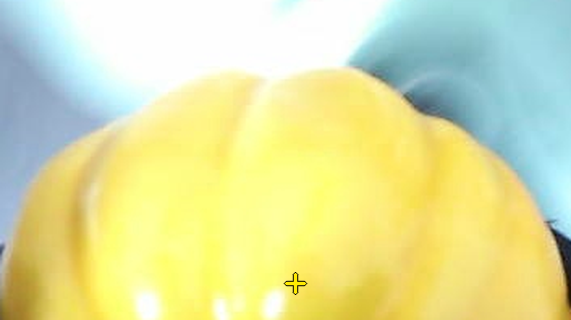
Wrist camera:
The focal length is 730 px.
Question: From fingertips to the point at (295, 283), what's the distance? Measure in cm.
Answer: 4.4cm

